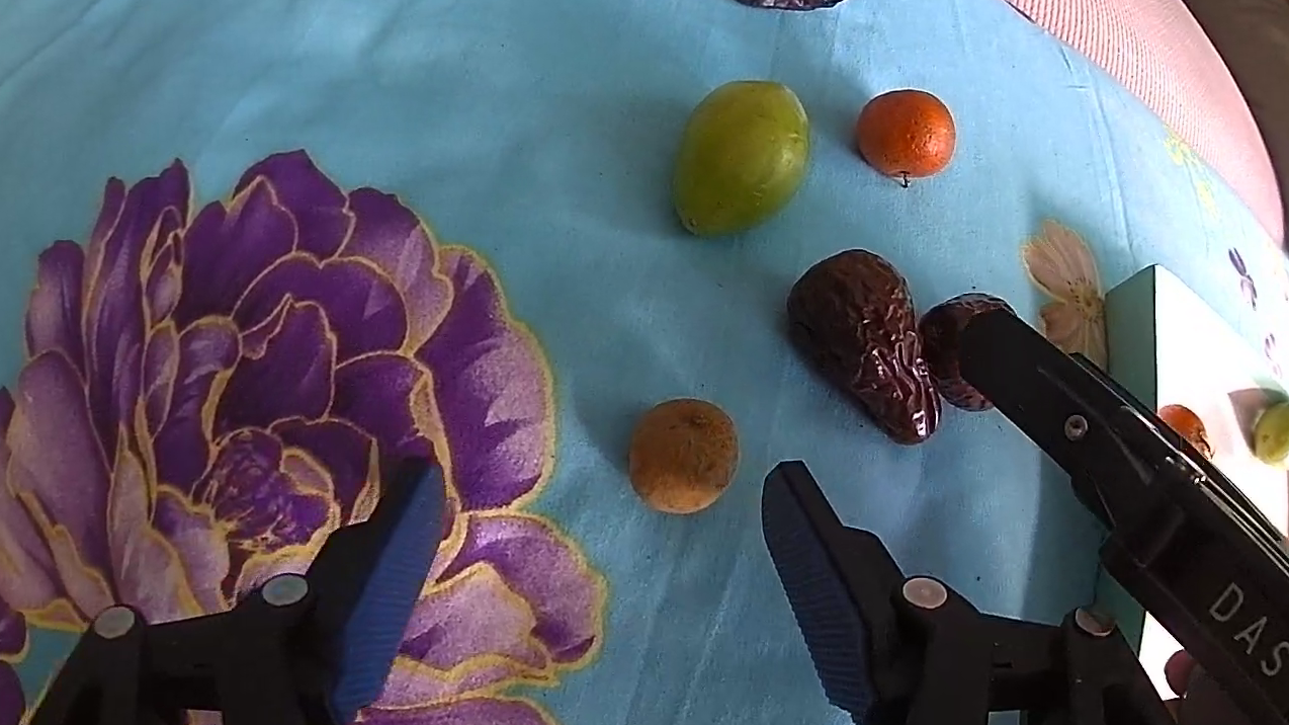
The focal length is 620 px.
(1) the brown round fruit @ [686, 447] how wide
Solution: Something like 2.4cm.
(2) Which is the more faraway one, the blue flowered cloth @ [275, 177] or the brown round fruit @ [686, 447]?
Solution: The more distant is the blue flowered cloth.
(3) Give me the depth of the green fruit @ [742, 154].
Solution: 15.4cm.
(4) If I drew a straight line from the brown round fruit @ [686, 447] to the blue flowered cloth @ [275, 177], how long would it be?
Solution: Roughly 12.6cm in a straight line.
